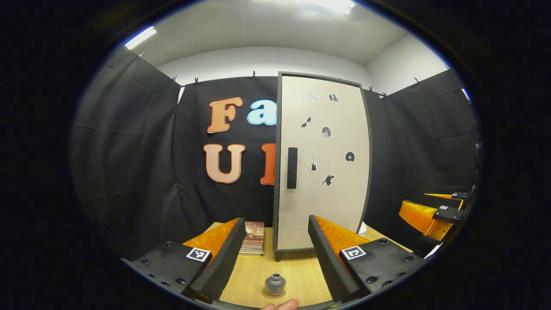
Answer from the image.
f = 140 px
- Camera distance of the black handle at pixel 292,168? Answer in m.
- 0.407 metres
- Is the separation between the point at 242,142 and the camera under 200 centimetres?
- yes
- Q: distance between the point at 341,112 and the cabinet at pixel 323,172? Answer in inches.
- 10.5 inches
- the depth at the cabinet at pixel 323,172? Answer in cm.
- 44.3 centimetres
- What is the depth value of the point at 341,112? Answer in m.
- 0.457 metres
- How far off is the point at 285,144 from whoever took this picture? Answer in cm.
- 44.4 centimetres
